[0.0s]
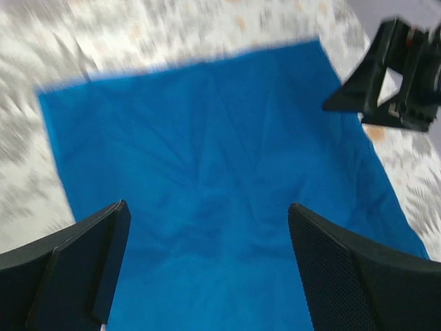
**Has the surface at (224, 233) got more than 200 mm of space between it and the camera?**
yes

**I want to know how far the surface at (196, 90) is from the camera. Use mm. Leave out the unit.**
436

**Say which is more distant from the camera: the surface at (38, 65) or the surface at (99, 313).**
surface at (38, 65)

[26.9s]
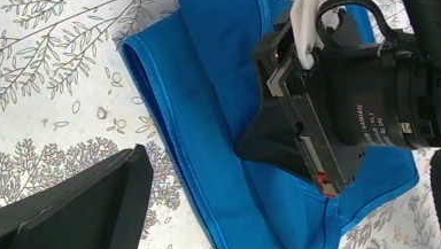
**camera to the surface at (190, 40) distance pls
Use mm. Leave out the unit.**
332

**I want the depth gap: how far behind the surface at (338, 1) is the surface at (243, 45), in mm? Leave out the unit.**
106

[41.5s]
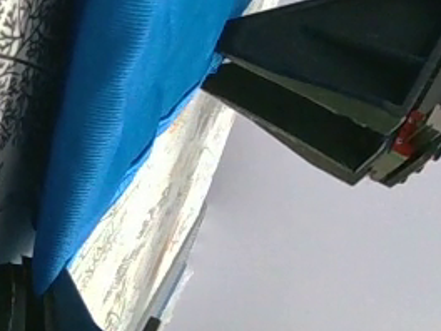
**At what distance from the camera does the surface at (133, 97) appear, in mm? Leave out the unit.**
138

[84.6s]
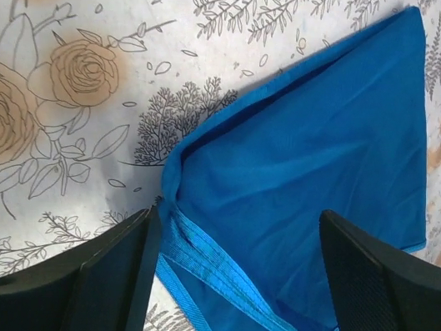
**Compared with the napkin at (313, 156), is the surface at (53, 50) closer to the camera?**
yes

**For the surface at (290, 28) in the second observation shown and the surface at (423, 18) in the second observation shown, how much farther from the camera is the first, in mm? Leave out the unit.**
81

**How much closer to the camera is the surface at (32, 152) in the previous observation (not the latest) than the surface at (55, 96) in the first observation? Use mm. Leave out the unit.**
235

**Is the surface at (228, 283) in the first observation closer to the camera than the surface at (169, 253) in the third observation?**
yes

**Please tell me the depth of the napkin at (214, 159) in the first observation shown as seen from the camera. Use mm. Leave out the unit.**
414

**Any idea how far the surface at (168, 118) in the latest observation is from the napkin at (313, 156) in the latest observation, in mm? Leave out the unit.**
102

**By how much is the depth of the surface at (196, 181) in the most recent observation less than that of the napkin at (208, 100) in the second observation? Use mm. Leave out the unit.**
164

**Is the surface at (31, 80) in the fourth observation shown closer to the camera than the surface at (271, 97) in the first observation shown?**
yes

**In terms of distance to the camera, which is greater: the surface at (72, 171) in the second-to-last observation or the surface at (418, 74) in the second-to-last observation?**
surface at (418, 74) in the second-to-last observation

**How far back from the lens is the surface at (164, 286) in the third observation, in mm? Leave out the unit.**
638

